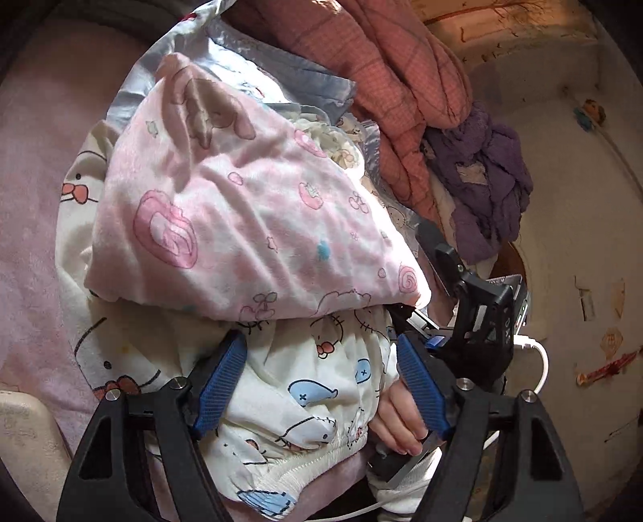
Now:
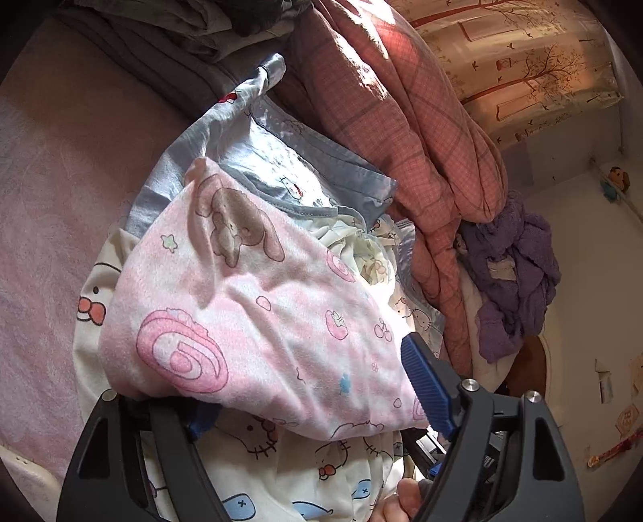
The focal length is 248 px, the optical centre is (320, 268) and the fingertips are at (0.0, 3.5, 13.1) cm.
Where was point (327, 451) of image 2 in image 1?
[322, 326]
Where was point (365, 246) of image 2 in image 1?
[331, 140]
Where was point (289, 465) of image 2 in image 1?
[284, 341]
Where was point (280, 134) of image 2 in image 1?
[237, 50]
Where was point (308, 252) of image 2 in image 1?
[278, 130]
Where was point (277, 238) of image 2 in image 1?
[247, 119]
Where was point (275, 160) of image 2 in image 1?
[235, 69]
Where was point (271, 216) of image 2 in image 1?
[242, 99]
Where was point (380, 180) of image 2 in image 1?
[340, 82]
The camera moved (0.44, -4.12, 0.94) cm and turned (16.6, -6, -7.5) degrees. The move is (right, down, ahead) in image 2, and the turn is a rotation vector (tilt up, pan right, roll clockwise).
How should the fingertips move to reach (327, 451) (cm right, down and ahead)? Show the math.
In image 1: (322, 326)
Lens distortion: too large to triangulate
Depth ≈ 13.6 cm
Right of the camera ≈ 0.5 cm
Down from the camera ≈ 12.6 cm
Offset = (right, down, depth) - fingertips = (0.5, 12.6, 13.6) - (0.0, 3.5, 13.1) = (0.5, 9.1, 0.5) cm
Would the fingertips close on that exact spot? no
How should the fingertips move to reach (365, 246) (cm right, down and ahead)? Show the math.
In image 1: (331, 140)
Lens distortion: too large to triangulate
Depth ≈ 26.9 cm
Right of the camera = (x - centre x) * depth / focal length = (365 - 320) * 26.9 / 248 = 4.9 cm
Down from the camera = (y - centre y) * depth / focal length = (246 - 268) * 26.9 / 248 = -2.4 cm
Offset = (right, down, depth) - fingertips = (4.9, -2.4, 26.9) - (0.0, 3.5, 13.1) = (4.9, -5.9, 13.8) cm
Would the fingertips close on that exact spot? no
